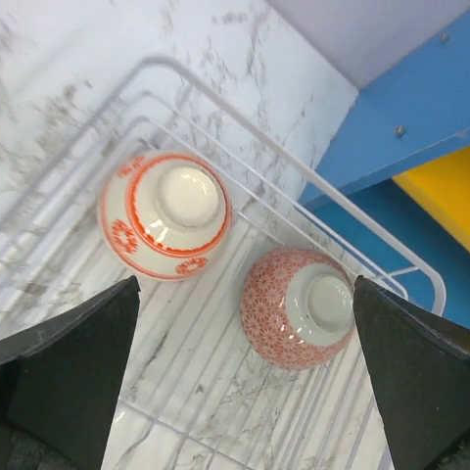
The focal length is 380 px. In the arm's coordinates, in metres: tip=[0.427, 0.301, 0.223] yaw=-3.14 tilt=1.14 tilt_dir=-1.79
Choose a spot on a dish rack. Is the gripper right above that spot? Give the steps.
Dish rack: at (203, 403)
Going straight down, the gripper lands at: (144, 309)
Gap right in the picture ≈ 0.056 m
Gap up in the picture ≈ -0.081 m
Picture right, in the arm's axes = (cos(yaw), sin(yaw)) = (cos(-3.14), sin(-3.14)) = (-1.000, -0.002)
Picture up, in the arm's axes = (-sin(yaw), cos(yaw)) = (0.002, -1.000)
Move = gap right × picture right + gap up × picture up = 0.056 × (-1.000, -0.002) + (-0.081) × (0.002, -1.000) = (-0.056, 0.081) m
Target = tip + move = (0.427, 0.301) + (-0.056, 0.081) = (0.371, 0.382) m
Distance to move = √((-0.056)² + 0.081²) = 0.098 m
Lined up (within 0.02 m)? 0.098 ≥ 0.02, so no
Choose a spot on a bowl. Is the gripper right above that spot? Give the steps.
Bowl: at (165, 211)
Going straight down, the gripper lands at: (144, 309)
Gap right in the picture ≈ -0.004 m
Gap up in the picture ≈ 0.066 m
Picture right, in the arm's axes = (cos(yaw), sin(yaw)) = (cos(-3.14), sin(-3.14)) = (-1.000, -0.002)
Picture up, in the arm's axes = (-sin(yaw), cos(yaw)) = (0.002, -1.000)
Move = gap right × picture right + gap up × picture up = -0.004 × (-1.000, -0.002) + 0.066 × (0.002, -1.000) = (0.004, -0.066) m
Target = tip + move = (0.427, 0.301) + (0.004, -0.066) = (0.431, 0.235) m
Distance to move = √(0.004² + (-0.066)²) = 0.066 m
Lined up (within 0.02 m)? 0.066 ≥ 0.02, so no
